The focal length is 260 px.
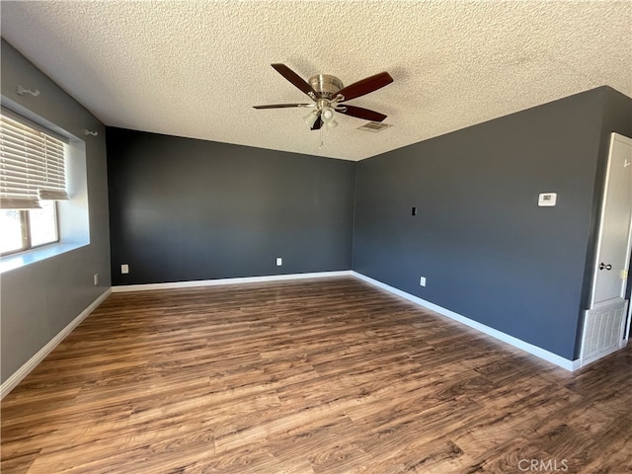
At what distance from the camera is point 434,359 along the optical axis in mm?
2346

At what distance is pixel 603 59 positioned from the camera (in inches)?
67.5

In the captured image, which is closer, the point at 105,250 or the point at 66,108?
the point at 66,108

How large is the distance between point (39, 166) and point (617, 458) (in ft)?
15.1

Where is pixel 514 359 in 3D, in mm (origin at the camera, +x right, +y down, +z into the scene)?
(1821, 1125, 2371)

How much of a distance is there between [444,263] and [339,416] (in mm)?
2423

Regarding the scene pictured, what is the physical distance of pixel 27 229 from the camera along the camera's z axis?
236 centimetres

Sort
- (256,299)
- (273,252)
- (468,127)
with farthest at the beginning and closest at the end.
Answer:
(273,252), (256,299), (468,127)

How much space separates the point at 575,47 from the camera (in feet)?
5.28

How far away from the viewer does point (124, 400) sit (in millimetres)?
1729

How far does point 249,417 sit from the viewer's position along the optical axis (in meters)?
1.63

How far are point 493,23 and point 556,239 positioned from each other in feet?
6.21

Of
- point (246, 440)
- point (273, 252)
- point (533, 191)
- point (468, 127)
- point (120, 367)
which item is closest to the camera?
point (246, 440)

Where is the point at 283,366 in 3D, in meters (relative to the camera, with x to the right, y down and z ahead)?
(-0.27, 1.08, 2.16)

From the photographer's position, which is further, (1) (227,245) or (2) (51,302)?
(1) (227,245)

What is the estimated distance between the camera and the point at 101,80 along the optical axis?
87.3 inches

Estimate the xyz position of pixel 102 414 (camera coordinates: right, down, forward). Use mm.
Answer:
(-1326, 1100, 1607)

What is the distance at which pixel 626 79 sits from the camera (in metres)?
1.92

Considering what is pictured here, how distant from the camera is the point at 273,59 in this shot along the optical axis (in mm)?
1845

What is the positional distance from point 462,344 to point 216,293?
3.23 m

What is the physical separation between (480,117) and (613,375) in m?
2.60

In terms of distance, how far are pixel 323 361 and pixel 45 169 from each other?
3.10 meters
